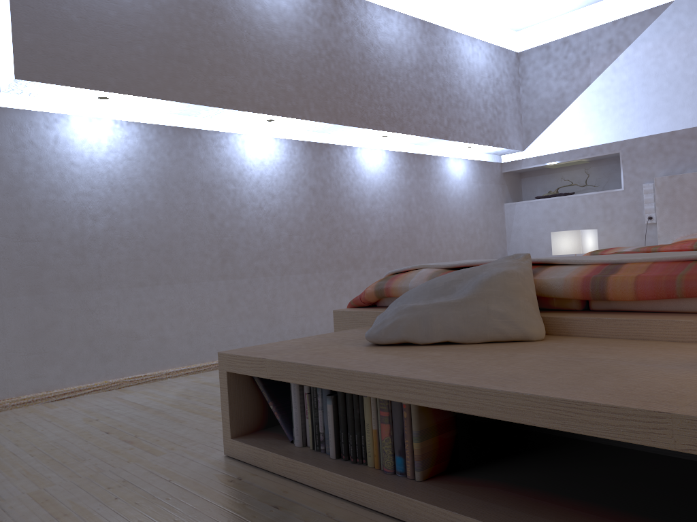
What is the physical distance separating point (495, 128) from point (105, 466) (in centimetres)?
395

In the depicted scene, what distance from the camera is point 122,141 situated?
9.78ft

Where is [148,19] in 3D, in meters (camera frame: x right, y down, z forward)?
(-0.95, -1.15, 2.86)

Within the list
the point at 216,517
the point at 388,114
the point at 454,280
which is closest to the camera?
the point at 216,517

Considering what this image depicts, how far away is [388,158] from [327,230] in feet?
2.63

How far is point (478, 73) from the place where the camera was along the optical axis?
4677mm

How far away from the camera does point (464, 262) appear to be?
2312mm

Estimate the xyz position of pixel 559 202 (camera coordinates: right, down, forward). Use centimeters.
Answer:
(170, -48, 488)

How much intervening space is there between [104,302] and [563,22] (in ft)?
13.2

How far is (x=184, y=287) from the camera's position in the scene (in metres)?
3.17

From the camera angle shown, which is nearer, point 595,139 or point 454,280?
point 454,280

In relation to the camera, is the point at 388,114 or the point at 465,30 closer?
the point at 388,114

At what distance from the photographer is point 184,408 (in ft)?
7.91

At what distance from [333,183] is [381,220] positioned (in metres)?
0.49

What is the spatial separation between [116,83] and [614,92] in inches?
140

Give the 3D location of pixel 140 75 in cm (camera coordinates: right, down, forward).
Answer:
(-97, -87, 282)

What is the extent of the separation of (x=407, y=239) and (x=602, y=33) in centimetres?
217

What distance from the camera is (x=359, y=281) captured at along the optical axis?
404cm

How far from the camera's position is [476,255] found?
4.94 meters

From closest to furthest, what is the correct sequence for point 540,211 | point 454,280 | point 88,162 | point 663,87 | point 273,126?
point 454,280 → point 88,162 → point 273,126 → point 663,87 → point 540,211

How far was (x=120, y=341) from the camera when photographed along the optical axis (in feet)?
9.62

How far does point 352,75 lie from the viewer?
3.76 meters

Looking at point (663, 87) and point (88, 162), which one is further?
point (663, 87)
